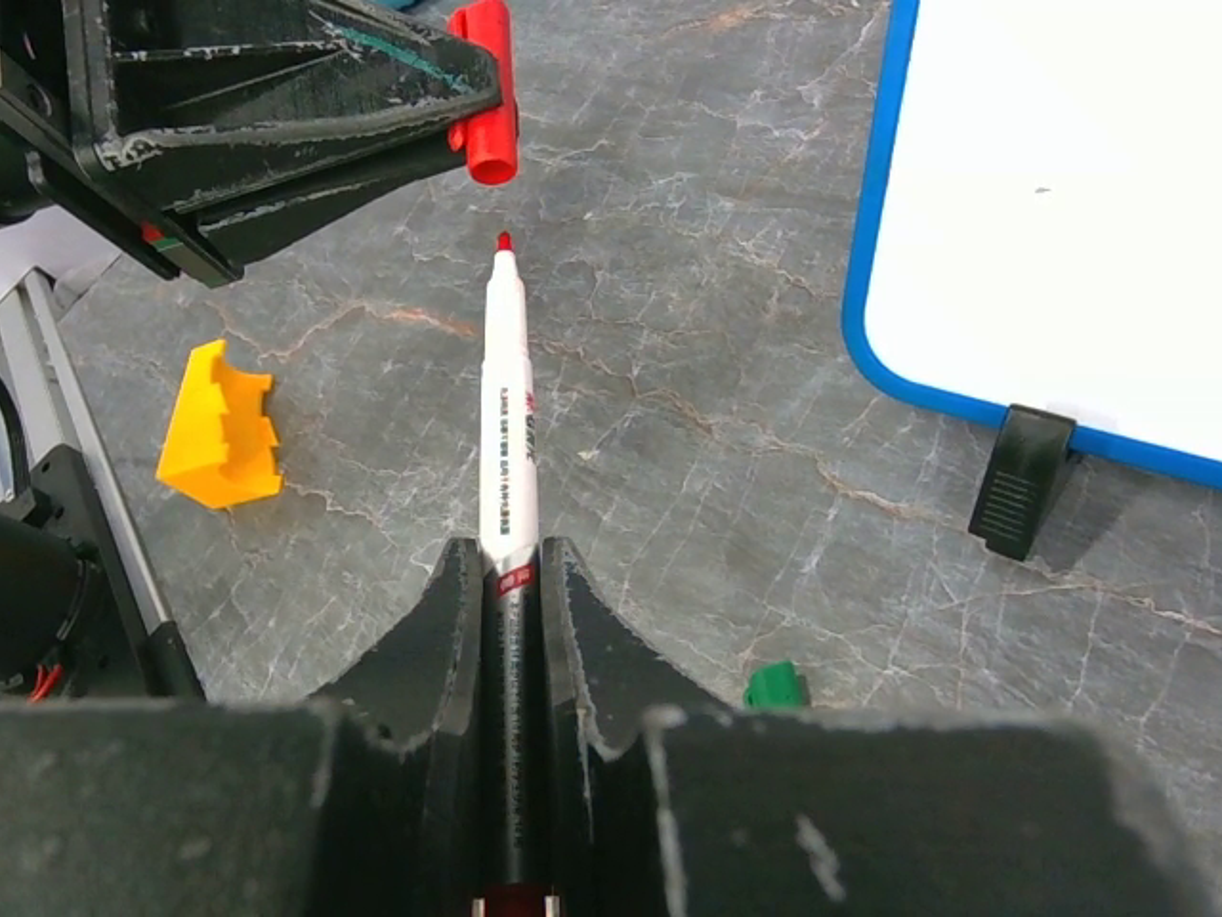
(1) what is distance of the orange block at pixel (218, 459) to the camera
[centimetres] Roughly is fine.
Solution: Close to 31 cm.
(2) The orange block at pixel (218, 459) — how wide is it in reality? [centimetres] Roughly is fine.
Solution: 4 cm
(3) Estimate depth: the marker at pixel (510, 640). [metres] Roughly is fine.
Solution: Around 0.10 m.
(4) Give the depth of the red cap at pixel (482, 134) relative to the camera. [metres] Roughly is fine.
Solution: Close to 0.18 m.
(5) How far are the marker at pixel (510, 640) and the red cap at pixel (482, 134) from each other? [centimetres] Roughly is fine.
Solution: That's roughly 12 cm.
